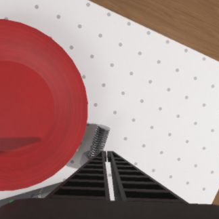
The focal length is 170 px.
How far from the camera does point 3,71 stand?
224 millimetres

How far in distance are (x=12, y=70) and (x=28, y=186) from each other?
0.161 meters

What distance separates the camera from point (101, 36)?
24.0 cm

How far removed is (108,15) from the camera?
0.237 m

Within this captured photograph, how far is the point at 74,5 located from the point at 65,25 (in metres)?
0.029

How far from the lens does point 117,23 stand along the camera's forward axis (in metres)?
0.241

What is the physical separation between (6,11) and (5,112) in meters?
0.138

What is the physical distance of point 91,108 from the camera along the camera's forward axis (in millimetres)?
254

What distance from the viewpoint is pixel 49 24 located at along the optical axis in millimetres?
227

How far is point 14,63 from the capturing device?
22.4cm

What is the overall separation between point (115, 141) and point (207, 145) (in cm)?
14.9

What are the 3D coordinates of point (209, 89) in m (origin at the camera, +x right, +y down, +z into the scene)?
(0.153, -0.032, 0.276)

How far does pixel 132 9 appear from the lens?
91.7 cm

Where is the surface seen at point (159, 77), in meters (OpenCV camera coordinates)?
(0.075, -0.049, 0.262)
